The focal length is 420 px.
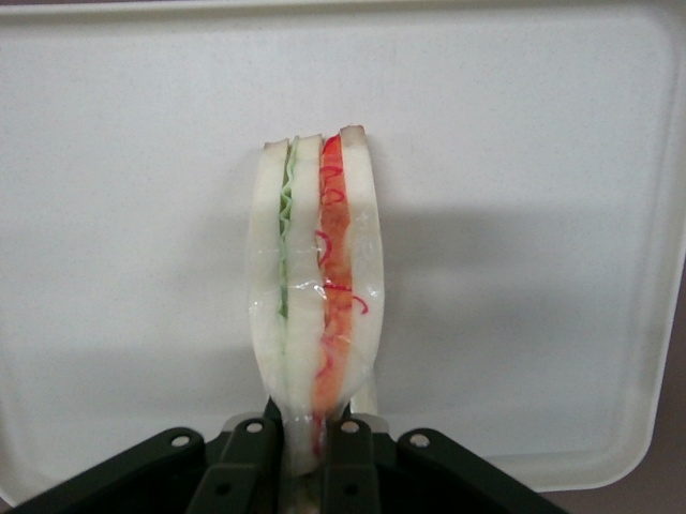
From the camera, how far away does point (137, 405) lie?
23.5 centimetres

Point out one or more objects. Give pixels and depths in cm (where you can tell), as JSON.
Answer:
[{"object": "cream tray", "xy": [536, 162]}, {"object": "sandwich", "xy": [316, 312], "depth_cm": 14.1}]

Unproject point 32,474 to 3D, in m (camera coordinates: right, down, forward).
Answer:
(-0.184, 0.125, 0.243)

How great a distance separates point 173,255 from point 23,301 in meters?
0.085

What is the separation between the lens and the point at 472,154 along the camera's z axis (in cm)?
20.4

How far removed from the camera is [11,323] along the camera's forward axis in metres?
0.220

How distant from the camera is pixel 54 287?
216 millimetres

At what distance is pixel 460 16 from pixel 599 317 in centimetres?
17.3

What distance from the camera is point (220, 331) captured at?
0.225 meters

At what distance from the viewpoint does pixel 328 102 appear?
0.196 meters

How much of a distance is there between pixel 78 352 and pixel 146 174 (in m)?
0.107

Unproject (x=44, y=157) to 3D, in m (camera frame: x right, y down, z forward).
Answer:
(-0.145, -0.050, 0.199)

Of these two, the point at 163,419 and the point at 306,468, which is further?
the point at 163,419

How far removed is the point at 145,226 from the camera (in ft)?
0.685

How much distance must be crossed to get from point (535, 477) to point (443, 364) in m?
0.098

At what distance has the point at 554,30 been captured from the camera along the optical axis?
0.190m

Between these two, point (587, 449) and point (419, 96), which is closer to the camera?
point (419, 96)

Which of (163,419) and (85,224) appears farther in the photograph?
(163,419)
